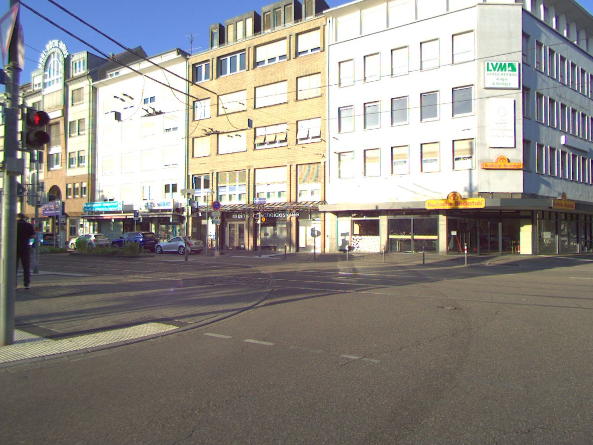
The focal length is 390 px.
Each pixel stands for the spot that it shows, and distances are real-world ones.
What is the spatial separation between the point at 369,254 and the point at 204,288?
1522 centimetres

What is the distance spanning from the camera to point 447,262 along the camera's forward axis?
1842 cm

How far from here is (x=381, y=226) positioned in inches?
1029

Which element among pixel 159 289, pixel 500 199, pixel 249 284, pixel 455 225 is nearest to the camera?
pixel 159 289

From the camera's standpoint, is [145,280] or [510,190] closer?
[145,280]

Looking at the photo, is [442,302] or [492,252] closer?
[442,302]

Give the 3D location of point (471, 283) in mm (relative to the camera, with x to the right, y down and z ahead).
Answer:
(4481, 1513, 10552)

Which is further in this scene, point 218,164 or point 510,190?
point 218,164

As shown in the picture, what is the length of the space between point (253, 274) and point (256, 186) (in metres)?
19.9

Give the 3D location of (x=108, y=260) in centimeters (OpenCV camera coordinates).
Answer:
(-824, 157, 1660)

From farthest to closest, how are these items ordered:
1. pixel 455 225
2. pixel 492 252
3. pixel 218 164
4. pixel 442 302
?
pixel 218 164 > pixel 455 225 > pixel 492 252 > pixel 442 302

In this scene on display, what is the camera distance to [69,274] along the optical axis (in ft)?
35.9

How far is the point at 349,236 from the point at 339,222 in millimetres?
1165

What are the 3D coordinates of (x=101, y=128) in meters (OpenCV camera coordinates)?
(-20.46, -9.46, 39.71)

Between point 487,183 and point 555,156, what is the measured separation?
24.5ft

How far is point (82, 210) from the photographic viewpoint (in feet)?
127

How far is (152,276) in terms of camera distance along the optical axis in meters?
11.0

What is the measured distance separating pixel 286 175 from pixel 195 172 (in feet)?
33.0

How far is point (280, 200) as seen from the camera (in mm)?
29193

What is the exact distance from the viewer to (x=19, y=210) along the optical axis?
45.8 metres

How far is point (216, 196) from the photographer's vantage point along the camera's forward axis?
26.7 meters

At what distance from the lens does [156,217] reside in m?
36.3

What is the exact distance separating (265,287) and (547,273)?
9853 mm
